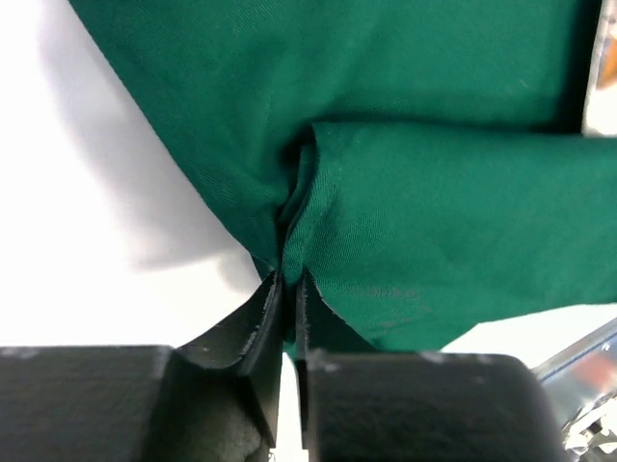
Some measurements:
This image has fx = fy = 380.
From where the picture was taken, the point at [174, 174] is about 13.2 centimeters away.
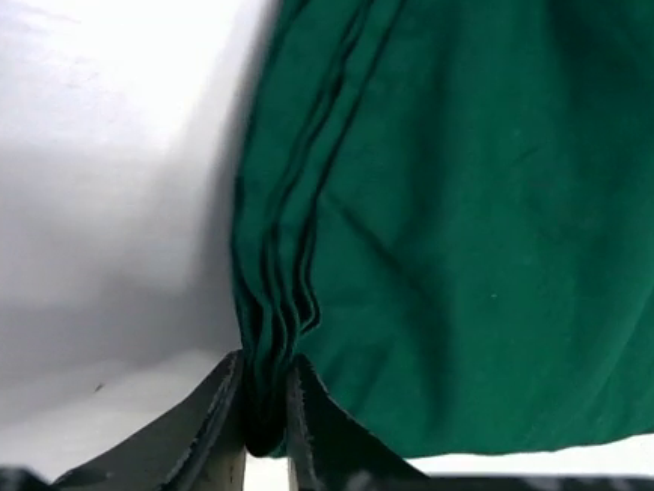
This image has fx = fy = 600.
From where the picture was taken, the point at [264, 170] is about 14.6 centimeters away.
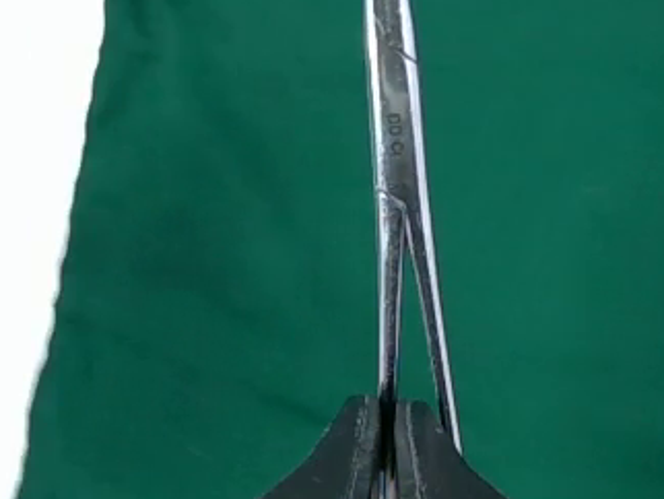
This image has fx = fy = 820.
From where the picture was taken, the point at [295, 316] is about 31.3 centimeters away.
